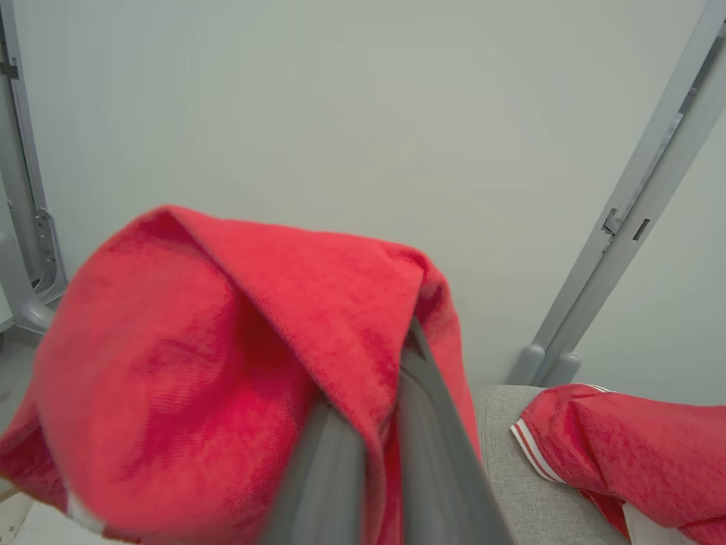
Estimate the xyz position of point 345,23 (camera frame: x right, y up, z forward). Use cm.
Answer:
(-2.3, 33.6, 49.1)

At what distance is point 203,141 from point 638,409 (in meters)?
0.656

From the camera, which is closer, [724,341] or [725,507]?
[725,507]

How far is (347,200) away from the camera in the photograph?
60.6 cm

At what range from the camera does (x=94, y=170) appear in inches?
25.91

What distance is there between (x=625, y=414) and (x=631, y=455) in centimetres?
3.7

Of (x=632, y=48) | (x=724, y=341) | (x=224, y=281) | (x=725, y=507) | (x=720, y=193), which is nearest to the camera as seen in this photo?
(x=224, y=281)

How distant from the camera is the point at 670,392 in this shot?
2.158 ft

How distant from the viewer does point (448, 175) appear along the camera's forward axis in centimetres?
56.3

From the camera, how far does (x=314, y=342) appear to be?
2.90 inches

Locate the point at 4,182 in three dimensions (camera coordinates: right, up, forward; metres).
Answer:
(-0.625, 0.156, 0.627)

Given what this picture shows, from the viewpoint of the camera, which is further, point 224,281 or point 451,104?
point 451,104

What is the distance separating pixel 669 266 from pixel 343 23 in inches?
23.88

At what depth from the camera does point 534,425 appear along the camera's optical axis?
32.4 cm

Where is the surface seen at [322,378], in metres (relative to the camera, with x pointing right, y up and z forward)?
(-0.008, -0.020, 0.070)

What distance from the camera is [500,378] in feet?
2.339

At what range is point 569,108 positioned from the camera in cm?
49.5

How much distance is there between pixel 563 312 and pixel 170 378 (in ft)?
2.226

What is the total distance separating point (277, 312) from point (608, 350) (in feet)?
2.427

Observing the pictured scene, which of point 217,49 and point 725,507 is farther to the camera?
point 217,49

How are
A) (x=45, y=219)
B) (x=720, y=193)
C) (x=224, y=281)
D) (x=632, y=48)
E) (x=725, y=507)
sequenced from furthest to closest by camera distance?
(x=45, y=219) → (x=720, y=193) → (x=632, y=48) → (x=725, y=507) → (x=224, y=281)

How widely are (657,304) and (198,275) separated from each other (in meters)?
0.729

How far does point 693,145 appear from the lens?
1.593ft
